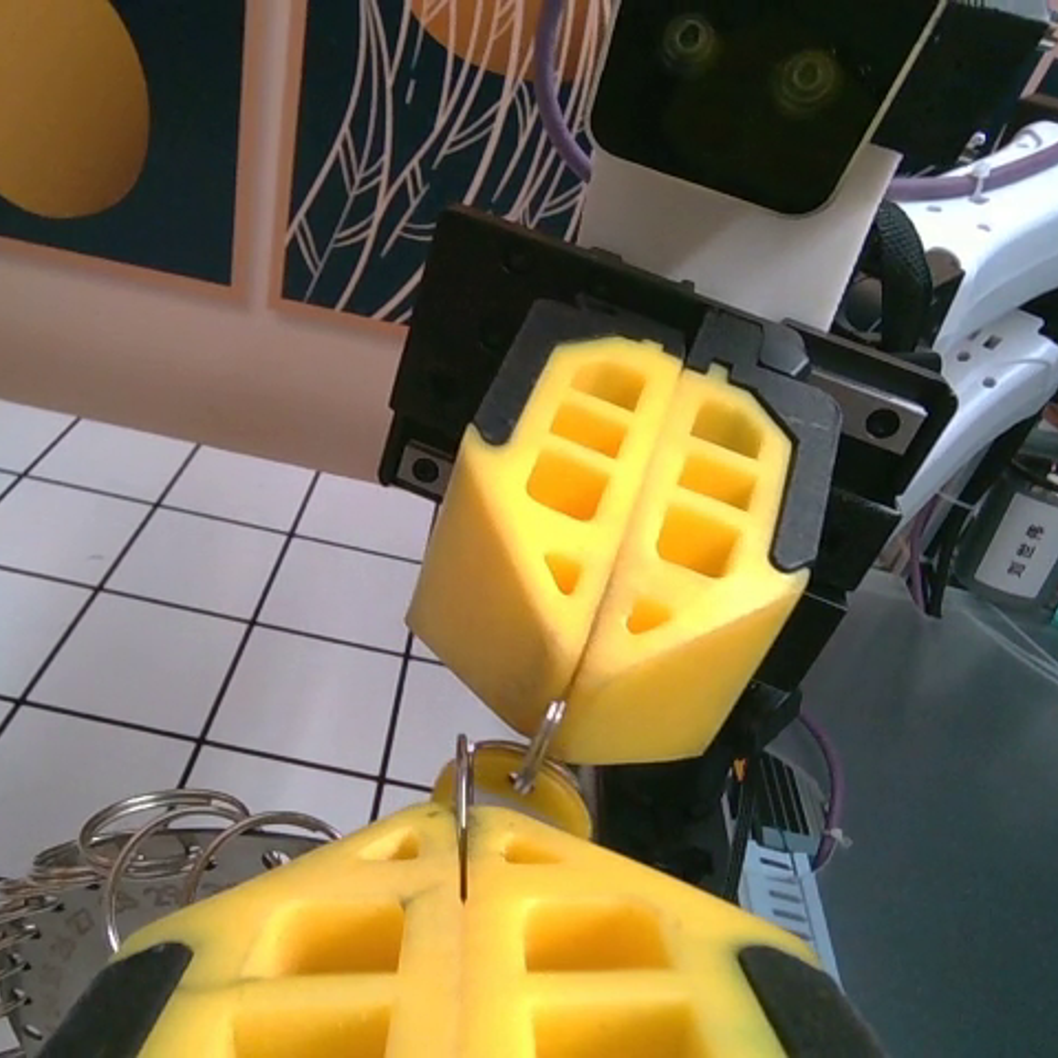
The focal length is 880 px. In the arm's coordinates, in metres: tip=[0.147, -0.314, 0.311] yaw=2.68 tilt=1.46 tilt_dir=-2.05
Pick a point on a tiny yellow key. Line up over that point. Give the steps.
Tiny yellow key: at (532, 776)
Where the gripper would land: below the image
Error right in the image ≈ 0.011 m
Error up in the image ≈ 0.016 m
Image right, in the arm's axes = (cos(yaw), sin(yaw)) = (cos(2.68), sin(2.68)) = (-0.895, 0.445)
Image up, in the arm's axes = (-sin(yaw), cos(yaw)) = (-0.445, -0.895)
Move = error right · image right + error up · image up = 0.011 · (-0.895, 0.445) + 0.016 · (-0.445, -0.895) = (-0.017, -0.009) m
Goal = tip + move = (0.147, -0.314) + (-0.017, -0.009) = (0.130, -0.323) m
Distance to move = √((-0.017)² + (-0.009)²) = 0.019 m
Lined up before moving (within 0.02 m)? 0.019 < 0.02, so yes
